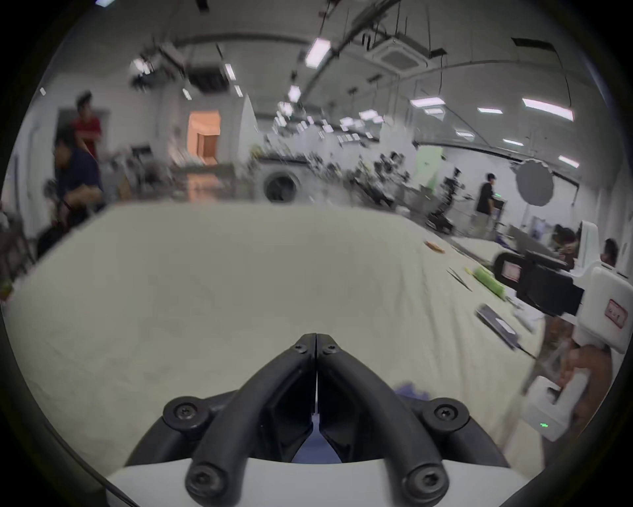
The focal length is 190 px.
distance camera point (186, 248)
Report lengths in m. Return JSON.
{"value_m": 0.454}
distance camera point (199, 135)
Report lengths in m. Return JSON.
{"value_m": 4.878}
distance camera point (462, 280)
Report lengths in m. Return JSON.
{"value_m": 0.532}
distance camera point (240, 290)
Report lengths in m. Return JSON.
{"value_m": 0.361}
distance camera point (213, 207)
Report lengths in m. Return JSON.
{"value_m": 0.823}
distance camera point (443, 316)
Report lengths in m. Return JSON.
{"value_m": 0.363}
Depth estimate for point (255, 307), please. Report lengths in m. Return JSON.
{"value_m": 0.329}
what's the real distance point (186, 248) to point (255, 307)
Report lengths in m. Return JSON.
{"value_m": 0.313}
